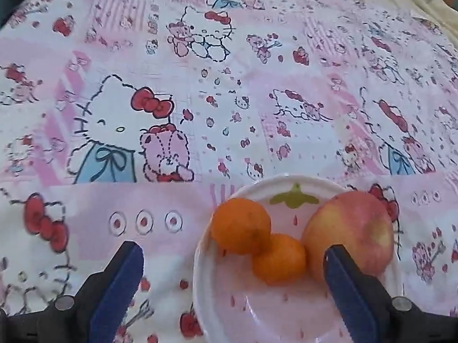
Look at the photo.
Quick one: is the orange seen at (239, 223) under 2 cm wide?
No.
Estimate the distance that separates the big red-yellow apple seen at (355, 221) and the plate seen at (281, 339). Answer in centimetres. Just the number.
11.3
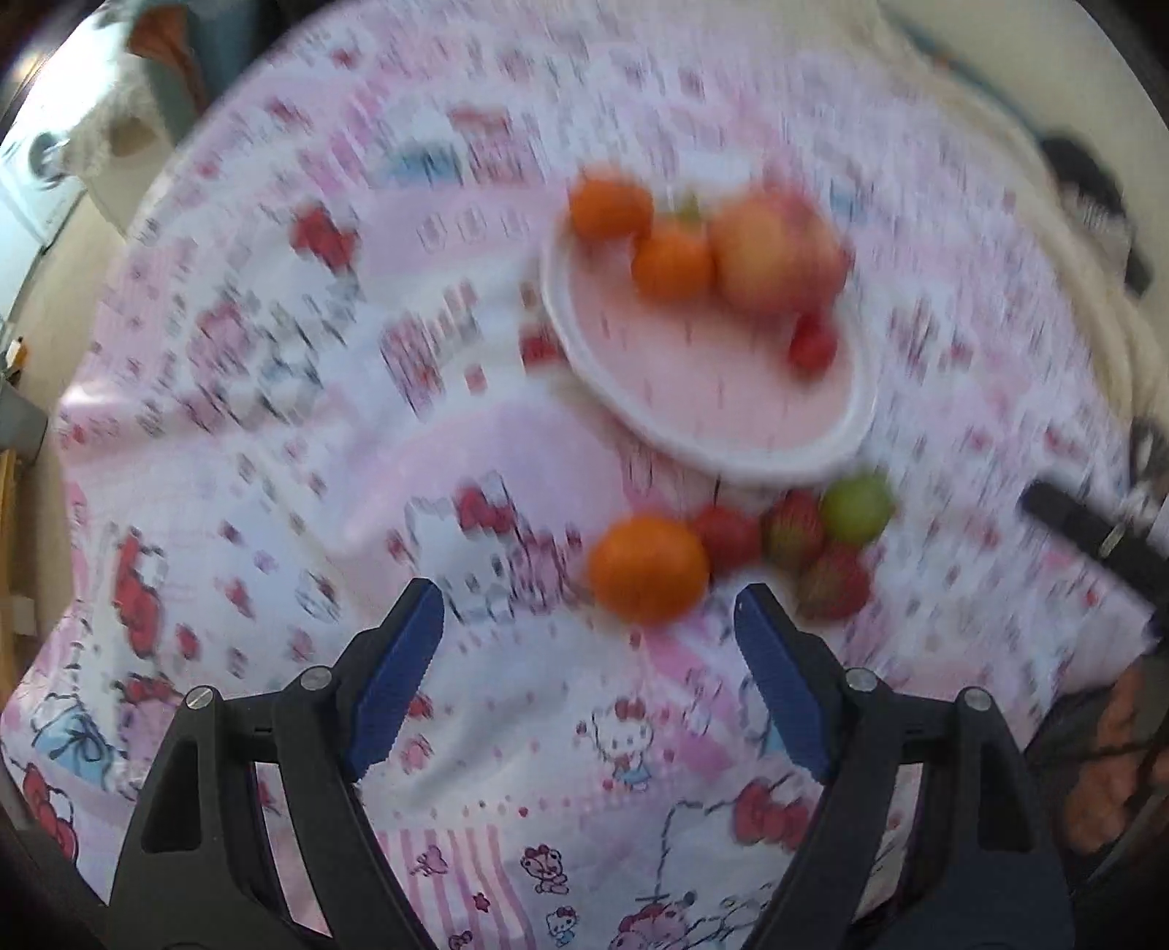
Estimate the distance that separates the cherry tomato seen at (732, 539) and the green fruit seen at (858, 506). Answer in centimetres. Just the number.
6.2
